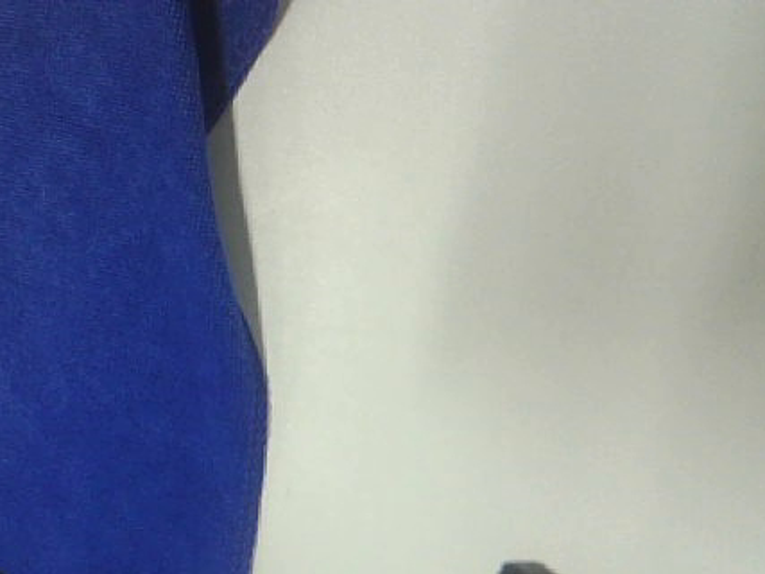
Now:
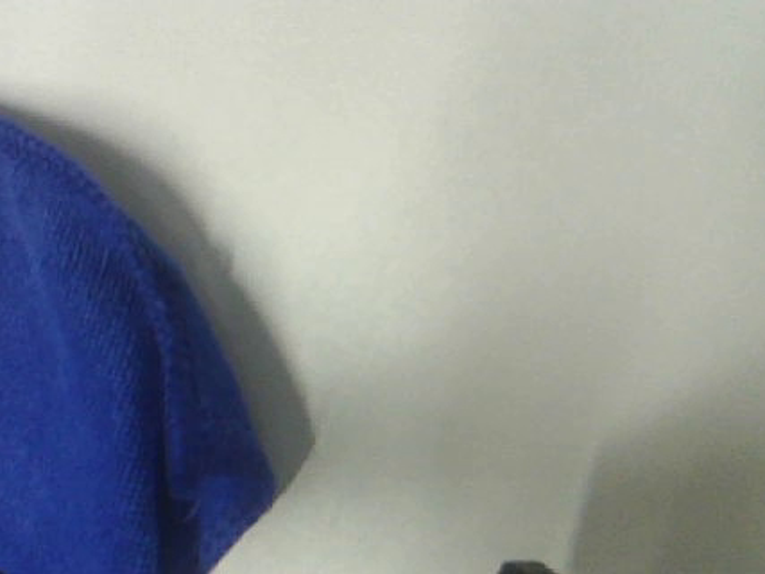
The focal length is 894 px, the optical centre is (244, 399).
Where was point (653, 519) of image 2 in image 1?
out of view
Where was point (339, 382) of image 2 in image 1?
out of view
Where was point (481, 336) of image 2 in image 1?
out of view
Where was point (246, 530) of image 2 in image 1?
[255, 44]
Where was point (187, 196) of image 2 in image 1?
out of view
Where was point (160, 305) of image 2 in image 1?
out of view
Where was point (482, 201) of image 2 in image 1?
out of view
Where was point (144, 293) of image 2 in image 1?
out of view
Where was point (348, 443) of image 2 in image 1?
out of view
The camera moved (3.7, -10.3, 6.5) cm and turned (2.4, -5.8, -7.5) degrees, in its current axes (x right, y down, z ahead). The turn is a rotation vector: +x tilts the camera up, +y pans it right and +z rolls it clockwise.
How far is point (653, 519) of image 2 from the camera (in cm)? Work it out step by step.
Same point in image 1: out of view, so can't triangulate
Estimated depth ≈ 13.5 cm
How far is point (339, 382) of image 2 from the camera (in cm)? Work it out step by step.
Same point in image 1: out of view, so can't triangulate
Estimated depth ≈ 15.5 cm
